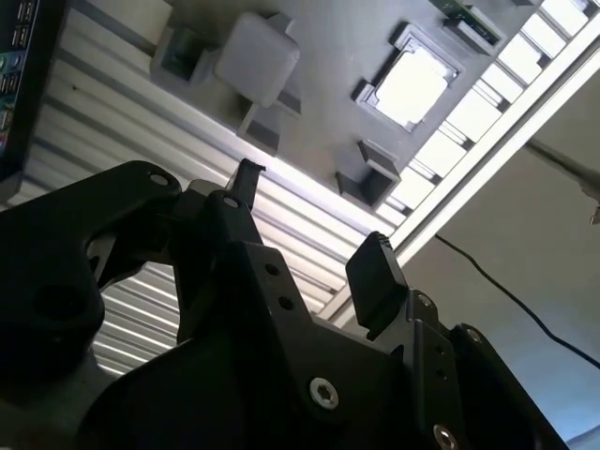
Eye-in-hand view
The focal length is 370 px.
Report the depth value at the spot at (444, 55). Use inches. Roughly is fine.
11 in.

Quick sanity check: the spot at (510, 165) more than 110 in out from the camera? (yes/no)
No.

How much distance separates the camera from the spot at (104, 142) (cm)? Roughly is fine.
31 cm.

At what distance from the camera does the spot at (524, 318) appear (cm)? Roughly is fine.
160 cm.

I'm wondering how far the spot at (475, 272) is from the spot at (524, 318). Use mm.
394 mm.

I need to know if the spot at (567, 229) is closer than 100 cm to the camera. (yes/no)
No.

